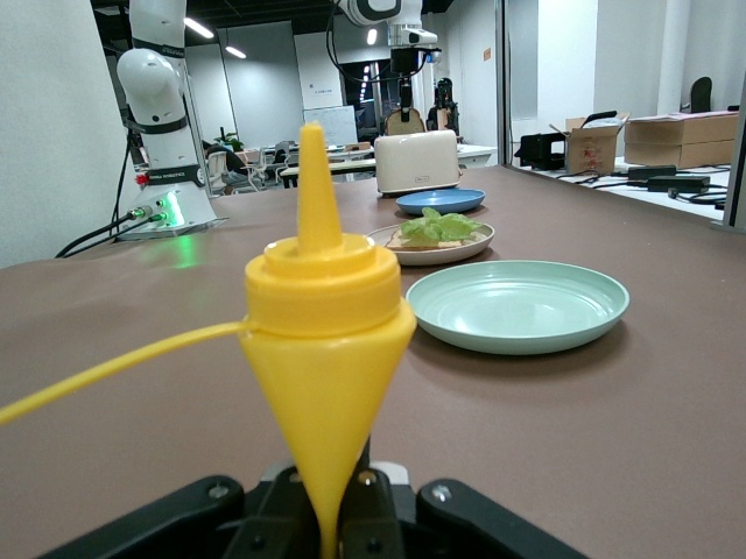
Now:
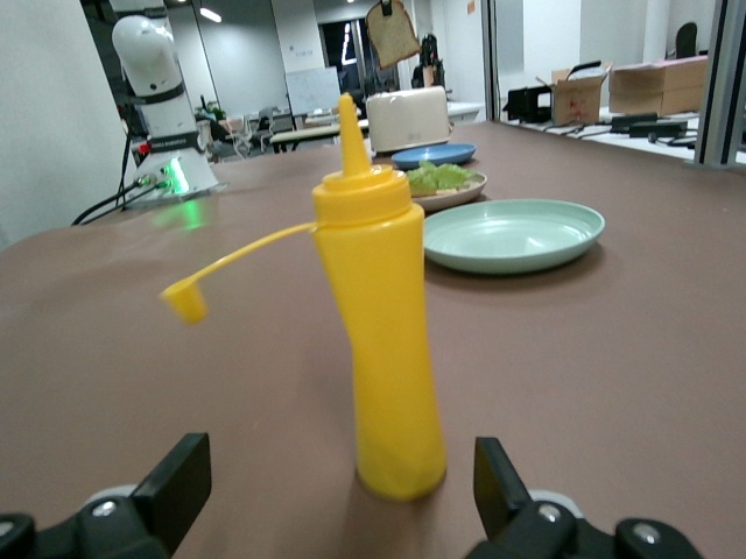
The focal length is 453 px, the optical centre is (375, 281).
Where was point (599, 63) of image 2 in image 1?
[615, 113]
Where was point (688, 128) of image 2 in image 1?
[711, 184]
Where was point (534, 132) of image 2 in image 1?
[547, 179]
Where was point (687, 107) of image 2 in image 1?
[706, 162]
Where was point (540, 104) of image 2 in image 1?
[553, 151]
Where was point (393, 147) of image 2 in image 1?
[399, 189]
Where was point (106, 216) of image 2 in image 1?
[95, 247]
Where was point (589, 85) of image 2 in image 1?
[604, 135]
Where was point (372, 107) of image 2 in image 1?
[380, 148]
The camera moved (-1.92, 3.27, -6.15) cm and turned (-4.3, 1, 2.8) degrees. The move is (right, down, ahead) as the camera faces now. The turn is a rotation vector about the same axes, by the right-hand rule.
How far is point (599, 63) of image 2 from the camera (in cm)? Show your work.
Same point in image 1: (615, 113)
Lens distortion: small
Corrected for the turn = (615, 113) rotated by (4.3, -1, -2.8) degrees = (603, 63)
Shift in x = 603 − 599 = 4 px, too small to triangulate
Estimated depth ≈ 141.9 cm
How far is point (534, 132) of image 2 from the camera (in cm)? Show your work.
Same point in image 1: (547, 179)
Lens distortion: small
Corrected for the turn = (547, 179) rotated by (4.3, -1, -2.8) degrees = (535, 135)
Shift in y = 135 − 132 = 3 px, too small to triangulate
Estimated depth ≈ 130.7 cm
